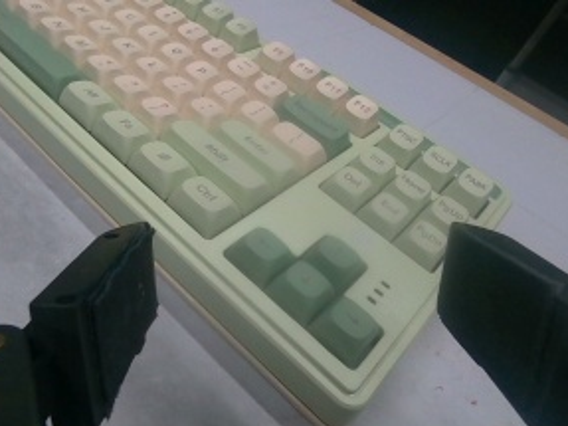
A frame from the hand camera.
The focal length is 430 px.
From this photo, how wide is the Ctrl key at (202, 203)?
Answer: Roughly 2.2 cm.
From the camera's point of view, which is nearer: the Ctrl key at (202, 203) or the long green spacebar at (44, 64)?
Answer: The Ctrl key.
